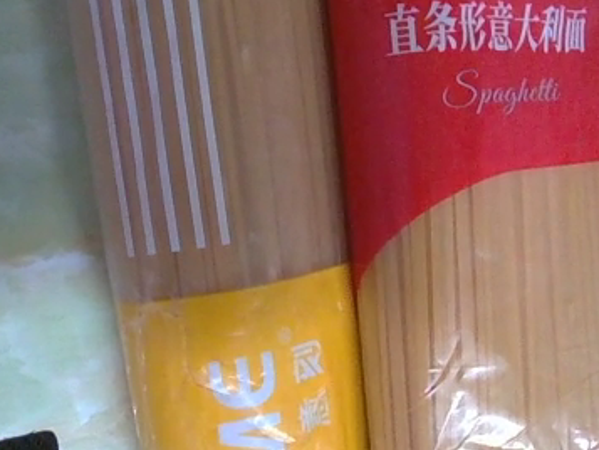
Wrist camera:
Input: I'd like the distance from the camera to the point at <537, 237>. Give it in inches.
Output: 6.8in
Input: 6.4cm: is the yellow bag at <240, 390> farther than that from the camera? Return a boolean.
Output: true
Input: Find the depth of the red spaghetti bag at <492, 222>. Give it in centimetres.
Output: 16.5cm
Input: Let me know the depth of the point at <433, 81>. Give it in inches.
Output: 6.2in
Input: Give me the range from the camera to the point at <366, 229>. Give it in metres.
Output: 0.166m
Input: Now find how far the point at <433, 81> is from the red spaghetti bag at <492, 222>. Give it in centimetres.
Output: 3.8cm
